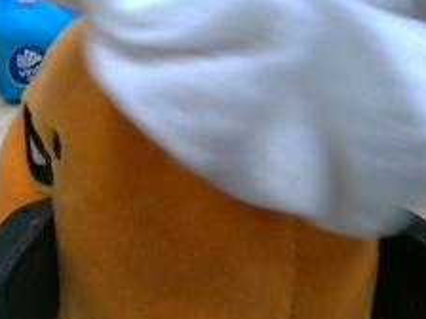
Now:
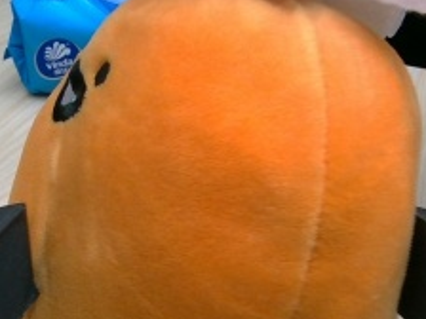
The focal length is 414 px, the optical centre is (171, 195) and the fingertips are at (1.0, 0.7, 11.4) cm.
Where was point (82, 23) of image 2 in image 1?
[50, 29]
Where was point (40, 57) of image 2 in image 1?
[13, 66]
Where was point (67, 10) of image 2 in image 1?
[34, 17]
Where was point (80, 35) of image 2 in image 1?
[49, 41]
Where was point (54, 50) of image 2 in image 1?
[25, 57]
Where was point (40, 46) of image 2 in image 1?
[12, 55]
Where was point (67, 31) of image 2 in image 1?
[36, 38]
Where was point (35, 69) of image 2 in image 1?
[8, 77]
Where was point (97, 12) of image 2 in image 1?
[64, 16]
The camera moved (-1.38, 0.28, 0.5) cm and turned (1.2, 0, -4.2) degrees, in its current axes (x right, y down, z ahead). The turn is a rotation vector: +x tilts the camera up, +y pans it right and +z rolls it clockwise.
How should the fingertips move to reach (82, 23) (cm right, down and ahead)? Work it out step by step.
Match in image 1: (50, 29)
Lens distortion: small
Without the rotation = (50, 29) rotated by (-1.2, 0, 4.2) degrees = (63, 31)
Disparity in x = 63 − 82 = -19 px
Pixels from centre = 63 − 171 = -108 px
Depth = (focal length × move right − pixels from centre × move ahead) / disparity = (414 × (-1.38) − (-108) × 0.5) / (-19) = (-571.32 − (-54)) / (-19) = -517.32 / (-19) = 27.2 cm
Right of the camera = (x − centre x) × depth / focal length = (82 − 171) × 27.2 / 414 = -5.8 cm
Down from the camera = (y − centre y) × depth / focal length = (23 − 195) × 27.2 / 414 = -11.3 cm
From the fingertips = (right, down, depth) − fingertips = (-5.8, -11.3, 27.2) − (1.0, 0.7, 11.4) = (-6.8, -12.0, 15.8) cm
Is that point where the fingertips would close? no
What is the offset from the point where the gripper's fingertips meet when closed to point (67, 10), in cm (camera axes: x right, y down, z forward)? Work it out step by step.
Match in image 1: (34, 17)
Lens distortion: small
Without the rotation = (34, 17) rotated by (-1.2, 0, 4.2) degrees = (48, 18)
Disparity in x = 48 − 67 = -19 px
Pixels from centre = 48 − 171 = -123 px
Depth = (focal length × move right − pixels from centre × move ahead) / disparity = (414 × (-1.38) − (-123) × 0.5) / (-19) = (-571.32 − (-61.5)) / (-19) = -509.82 / (-19) = 26.8 cm
Right of the camera = (x − centre x) × depth / focal length = (67 − 171) × 26.8 / 414 = -6.7 cm
Down from the camera = (y − centre y) × depth / focal length = (10 − 195) × 26.8 / 414 = -12.0 cm
From the fingertips = (right, down, depth) − fingertips = (-6.7, -12.0, 26.8) − (1.0, 0.7, 11.4) = (-7.7, -12.7, 15.4) cm
Is that point where the fingertips would close? no
